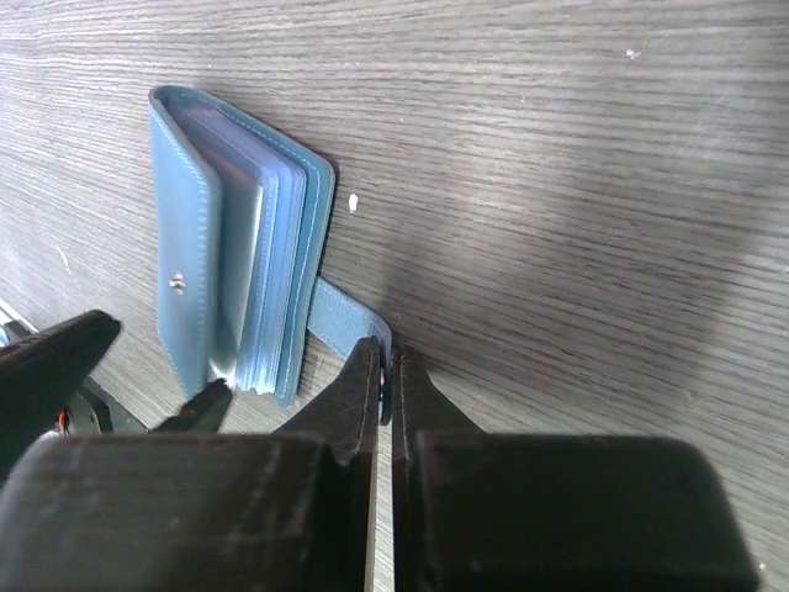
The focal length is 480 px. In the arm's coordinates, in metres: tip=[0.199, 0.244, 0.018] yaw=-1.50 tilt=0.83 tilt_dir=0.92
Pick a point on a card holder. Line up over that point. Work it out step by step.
Card holder: at (244, 194)
Where the gripper would land: (396, 348)
Error right in the image ≈ -0.039 m
Error up in the image ≈ 0.047 m
Image right, in the arm's axes = (cos(yaw), sin(yaw)) = (cos(-1.50), sin(-1.50)) = (0.071, -0.997)
Image up, in the arm's axes = (-sin(yaw), cos(yaw)) = (0.997, 0.071)
Move = error right · image right + error up · image up = -0.039 · (0.071, -0.997) + 0.047 · (0.997, 0.071) = (0.044, 0.042) m
Goal = tip + move = (0.199, 0.244) + (0.044, 0.042) = (0.243, 0.286) m
Distance to move = √(0.044² + 0.042²) = 0.061 m
Lined up already (within 0.02 m)? 0.061 ≥ 0.02, so no
